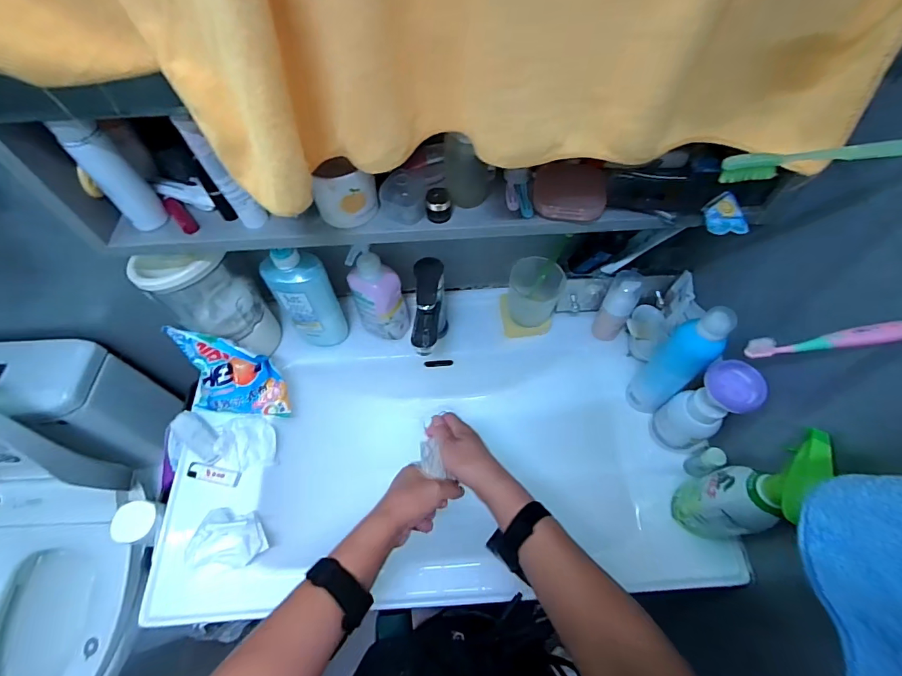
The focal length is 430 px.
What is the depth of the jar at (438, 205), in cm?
48.1
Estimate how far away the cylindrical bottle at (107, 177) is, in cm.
44.8
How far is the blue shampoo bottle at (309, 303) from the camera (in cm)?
67.7
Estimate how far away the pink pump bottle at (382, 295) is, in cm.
67.6
